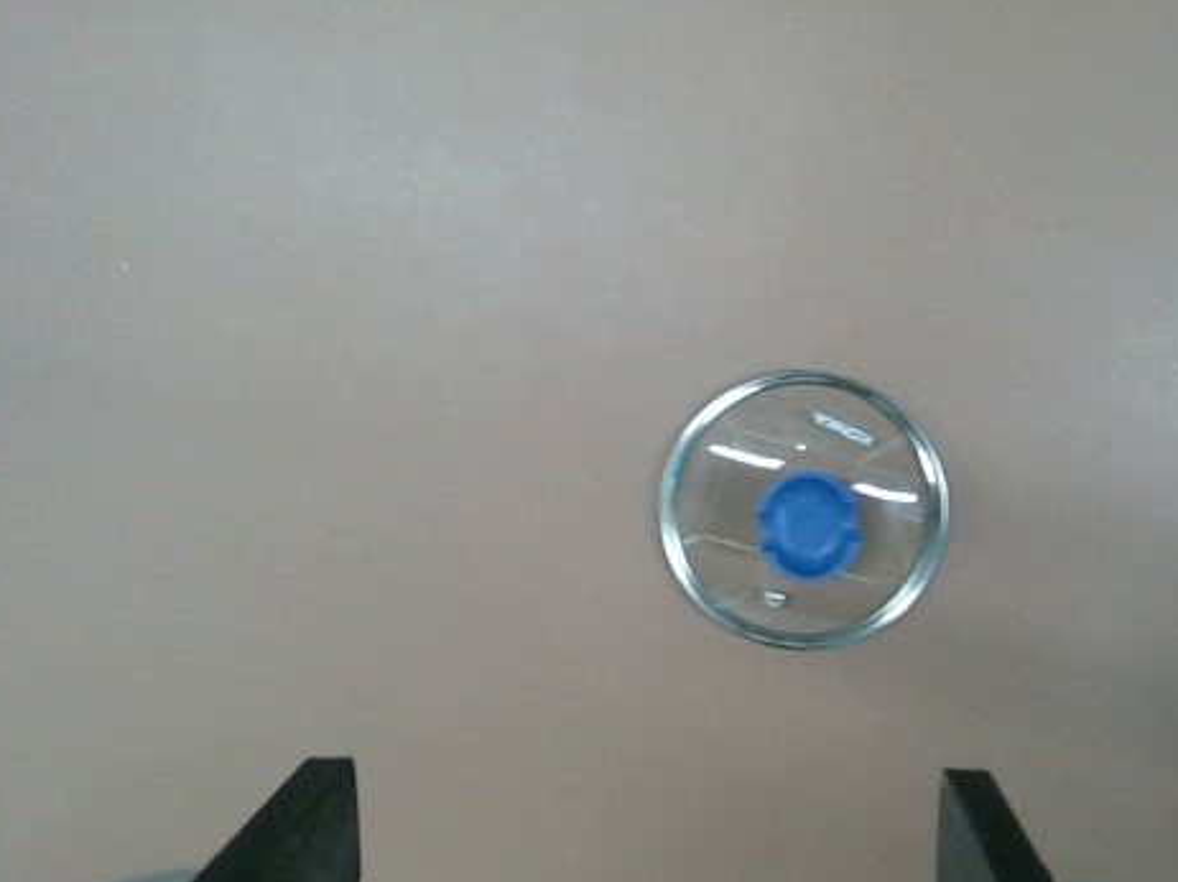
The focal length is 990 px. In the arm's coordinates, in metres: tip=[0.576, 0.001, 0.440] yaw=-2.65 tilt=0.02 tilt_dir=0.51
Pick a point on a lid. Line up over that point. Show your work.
Lid: at (804, 508)
Spot straight below the gripper: (712, 489)
Gap right in the image: about 0.052 m
Gap up in the image: about -0.004 m
Image right, in the arm's axes = (cos(yaw), sin(yaw)) = (cos(-2.65), sin(-2.65)) = (-0.882, -0.472)
Image up, in the arm's axes = (-sin(yaw), cos(yaw)) = (0.472, -0.882)
Move = gap right * image right + gap up * image up = 0.052 * (-0.882, -0.472) + (-0.004) * (0.472, -0.882) = (-0.048, -0.021) m
Goal = tip + move = (0.576, 0.001) + (-0.048, -0.021) = (0.528, -0.020) m
Length of the move = sqrt((-0.048)^2 + (-0.021)^2) = 0.052 m
Already lined up (within 0.02 m)? 0.052 >= 0.02, so no
